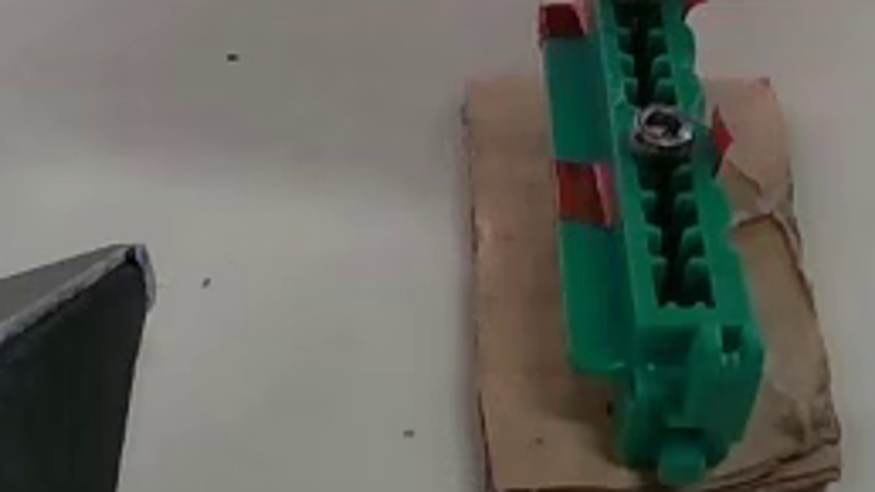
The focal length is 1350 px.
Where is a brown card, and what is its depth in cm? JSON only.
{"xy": [554, 480], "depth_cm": 9.8}
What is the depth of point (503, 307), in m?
0.110
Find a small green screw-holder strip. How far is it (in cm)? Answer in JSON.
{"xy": [659, 313], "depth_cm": 9.4}
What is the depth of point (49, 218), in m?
0.119
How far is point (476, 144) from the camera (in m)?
0.124
